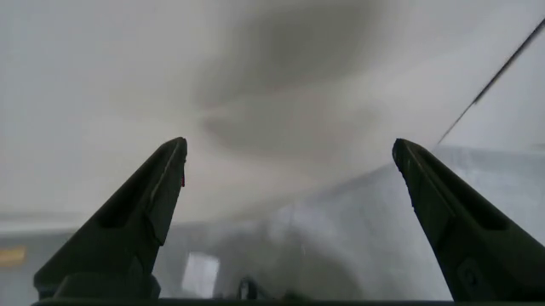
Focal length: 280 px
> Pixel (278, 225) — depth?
704 mm
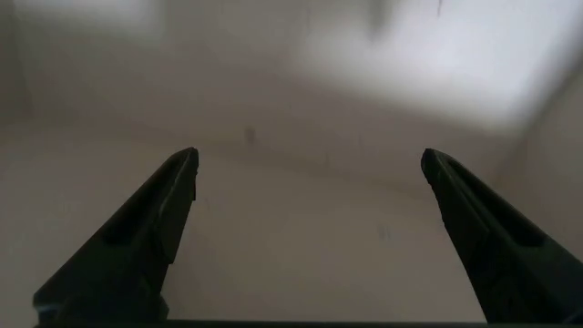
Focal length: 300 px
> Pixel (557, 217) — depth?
183 mm
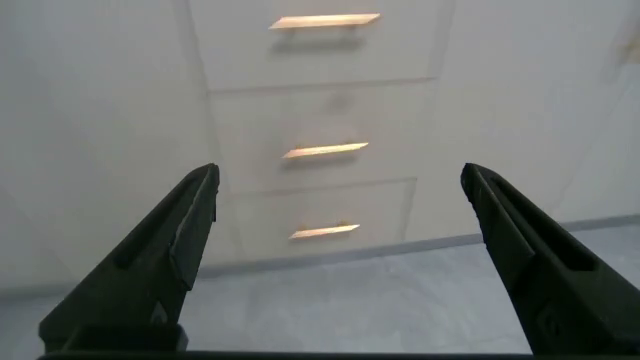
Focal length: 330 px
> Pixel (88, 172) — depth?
597 mm
